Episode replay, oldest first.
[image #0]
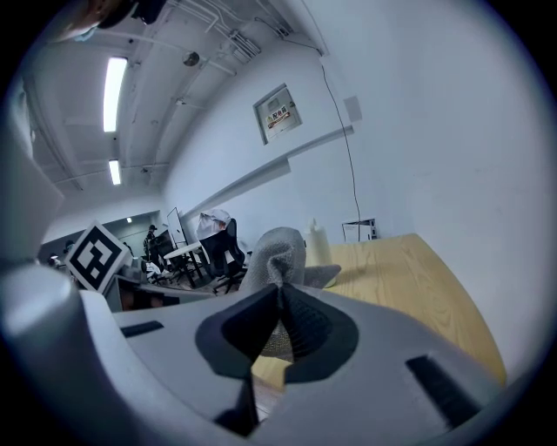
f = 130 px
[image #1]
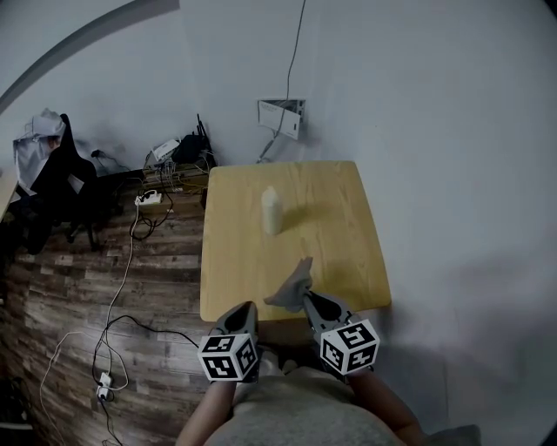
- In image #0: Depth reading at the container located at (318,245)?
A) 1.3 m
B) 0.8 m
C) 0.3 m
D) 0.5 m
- C)
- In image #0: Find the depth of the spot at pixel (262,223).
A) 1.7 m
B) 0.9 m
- A)
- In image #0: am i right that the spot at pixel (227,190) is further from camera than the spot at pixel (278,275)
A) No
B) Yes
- B)
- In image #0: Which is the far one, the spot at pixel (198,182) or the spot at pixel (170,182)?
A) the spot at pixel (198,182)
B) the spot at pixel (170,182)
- B)
